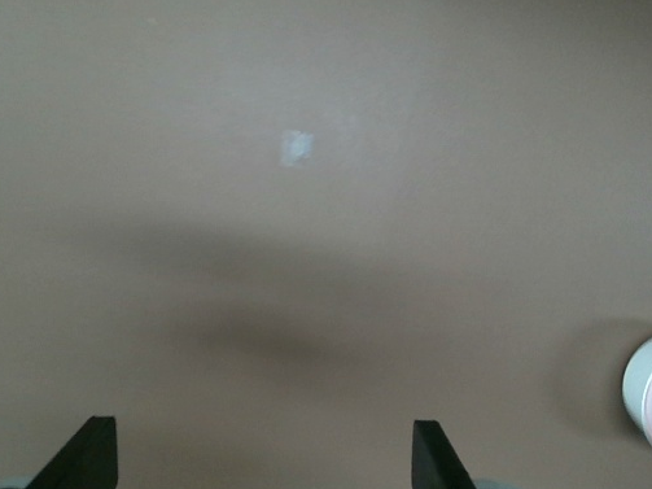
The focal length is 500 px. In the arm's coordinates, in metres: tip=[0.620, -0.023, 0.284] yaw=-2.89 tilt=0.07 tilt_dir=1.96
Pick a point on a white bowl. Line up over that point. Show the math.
White bowl: pixel (646, 375)
Going straight down, the gripper lands at: (283, 256)
Gap right in the image ~ 0.318 m
Gap up in the image ~ -0.108 m
Image right, in the arm's axes = (cos(yaw), sin(yaw)) = (cos(-2.89), sin(-2.89)) = (-0.969, -0.249)
Image up, in the arm's axes = (-sin(yaw), cos(yaw)) = (0.249, -0.969)
Move = gap right * image right + gap up * image up = 0.318 * (-0.969, -0.249) + (-0.108) * (0.249, -0.969) = (-0.335, 0.025) m
New position = tip + move = (0.620, -0.023) + (-0.335, 0.025) = (0.285, 0.002) m
Distance to move = sqrt((-0.335)**2 + 0.025**2) = 0.336 m
Lined up before the move (within 0.02 m)? 0.336 >= 0.02, so no
